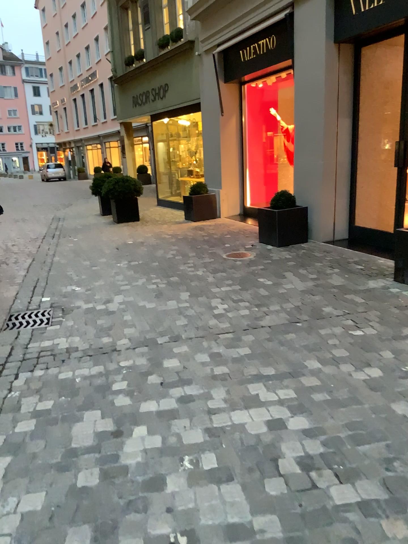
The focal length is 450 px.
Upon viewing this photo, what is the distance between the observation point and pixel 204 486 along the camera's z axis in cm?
178

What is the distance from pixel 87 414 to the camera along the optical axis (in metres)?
2.37

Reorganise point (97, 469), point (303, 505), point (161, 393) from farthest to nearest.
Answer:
1. point (161, 393)
2. point (97, 469)
3. point (303, 505)

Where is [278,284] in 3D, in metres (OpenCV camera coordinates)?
(0.73, 0.18, 4.40)

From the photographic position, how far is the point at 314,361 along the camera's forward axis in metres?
2.80

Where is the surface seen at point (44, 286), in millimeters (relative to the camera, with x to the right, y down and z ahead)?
(-1716, 226, 4883)

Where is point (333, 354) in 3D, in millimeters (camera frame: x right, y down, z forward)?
(830, 565, 2867)

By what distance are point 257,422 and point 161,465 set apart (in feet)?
1.72

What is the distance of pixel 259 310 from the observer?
12.3 feet

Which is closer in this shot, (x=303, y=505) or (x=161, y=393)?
(x=303, y=505)

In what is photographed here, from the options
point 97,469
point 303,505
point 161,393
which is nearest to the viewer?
point 303,505

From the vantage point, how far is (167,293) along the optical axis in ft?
14.3

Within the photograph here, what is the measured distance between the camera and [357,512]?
1.62 m

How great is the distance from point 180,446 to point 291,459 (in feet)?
1.62

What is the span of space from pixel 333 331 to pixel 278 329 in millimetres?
394

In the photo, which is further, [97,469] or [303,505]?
[97,469]

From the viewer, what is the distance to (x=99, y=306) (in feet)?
13.5

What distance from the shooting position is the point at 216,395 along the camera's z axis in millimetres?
2475

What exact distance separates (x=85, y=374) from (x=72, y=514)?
120cm

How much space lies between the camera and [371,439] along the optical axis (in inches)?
79.1

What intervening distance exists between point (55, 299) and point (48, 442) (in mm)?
2436

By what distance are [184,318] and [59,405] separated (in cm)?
139
